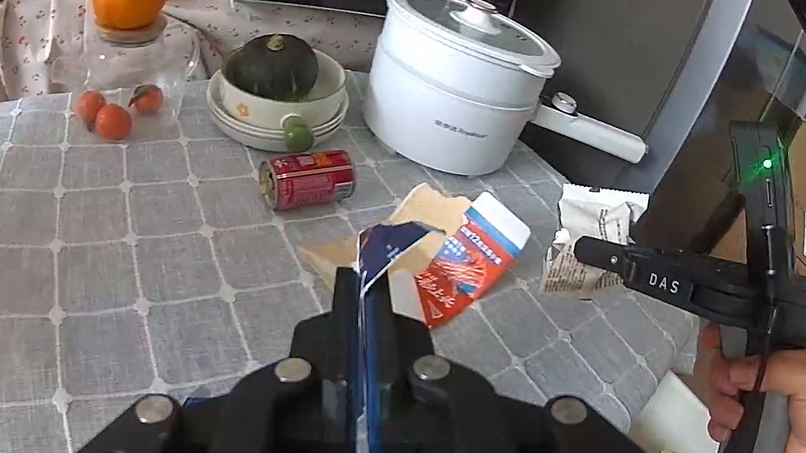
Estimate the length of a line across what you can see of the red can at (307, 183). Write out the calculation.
Actual size ≈ 5.1 cm
Opposite edges: (302, 153), (312, 205)
Apparent size = √((312 − 302)² + (205 − 153)²) = 53 px
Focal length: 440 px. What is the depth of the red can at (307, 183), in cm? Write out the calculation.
Distance from the camera = focal length × actual size / apparent size = 440 × 5.1 / 53 = 42.3 cm
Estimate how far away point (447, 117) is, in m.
0.491
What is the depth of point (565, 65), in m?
0.786
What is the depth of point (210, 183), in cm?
42.8
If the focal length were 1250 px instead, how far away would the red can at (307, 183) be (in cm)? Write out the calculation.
Distance from the camera = focal length × actual size / apparent size = 1250 × 5.1 / 53 = 120.3 cm
